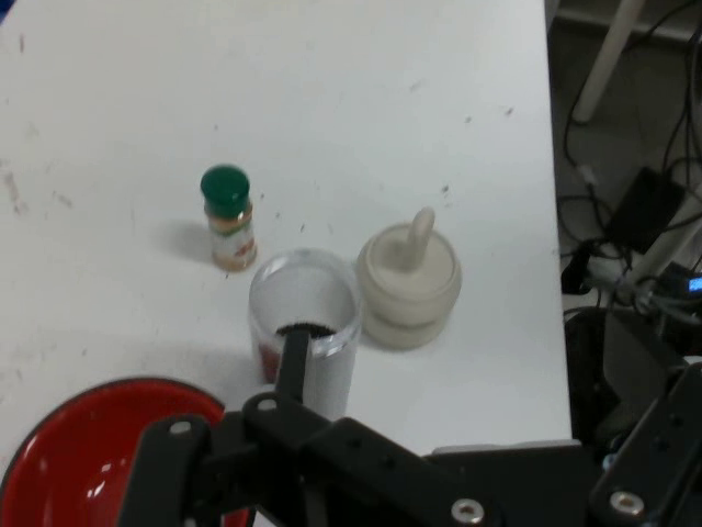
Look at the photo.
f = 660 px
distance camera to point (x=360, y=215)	24.1 in.
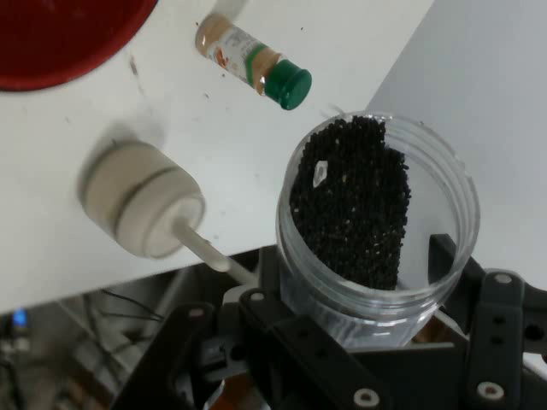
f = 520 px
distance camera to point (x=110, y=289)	65.7 in.
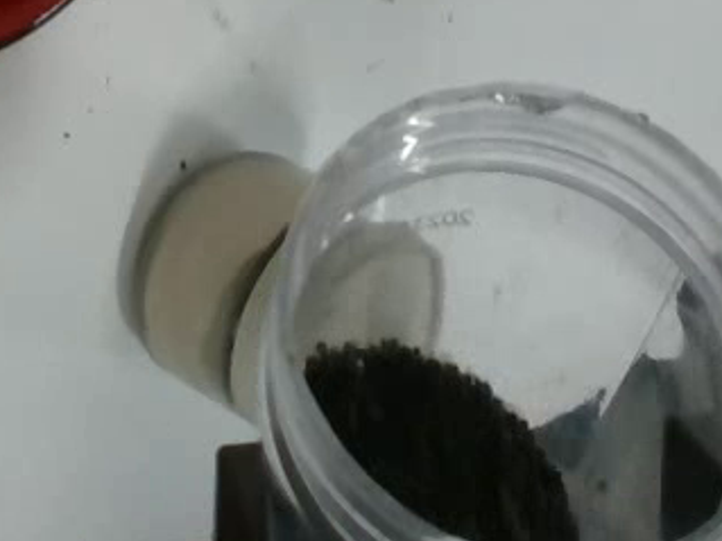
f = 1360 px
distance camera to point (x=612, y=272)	7.7 in.
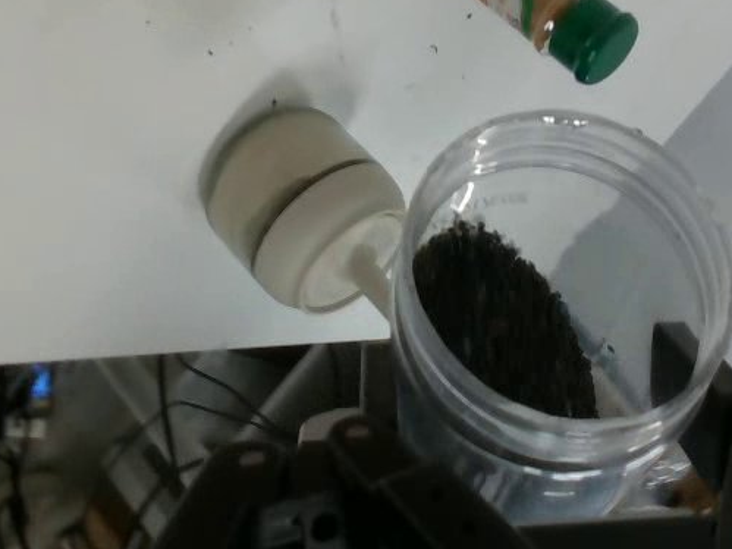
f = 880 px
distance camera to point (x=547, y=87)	24.3 in.
